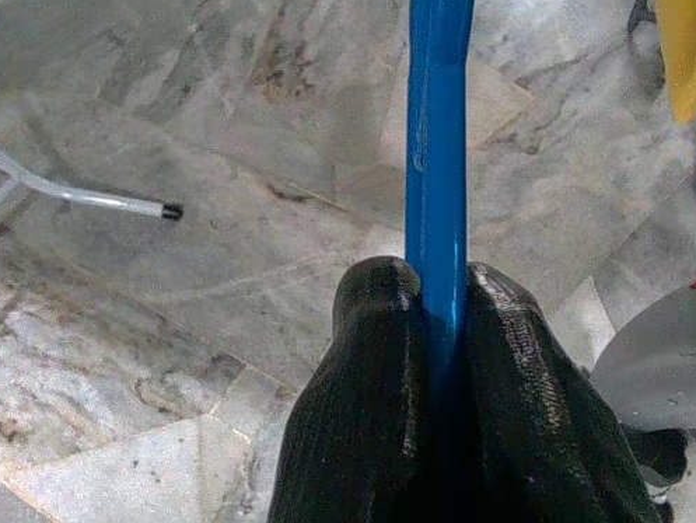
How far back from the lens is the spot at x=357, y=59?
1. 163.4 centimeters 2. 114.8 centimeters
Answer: 2. 114.8 centimeters
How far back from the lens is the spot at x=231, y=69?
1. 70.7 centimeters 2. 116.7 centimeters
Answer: 2. 116.7 centimeters
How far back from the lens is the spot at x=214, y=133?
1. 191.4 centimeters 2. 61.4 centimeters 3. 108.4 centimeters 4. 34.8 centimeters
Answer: 3. 108.4 centimeters
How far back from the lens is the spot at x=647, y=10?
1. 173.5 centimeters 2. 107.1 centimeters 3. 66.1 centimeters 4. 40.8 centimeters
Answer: 2. 107.1 centimeters
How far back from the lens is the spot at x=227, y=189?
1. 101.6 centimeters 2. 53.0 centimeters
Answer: 1. 101.6 centimeters
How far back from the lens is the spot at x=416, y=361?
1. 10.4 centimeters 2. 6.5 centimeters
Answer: 2. 6.5 centimeters
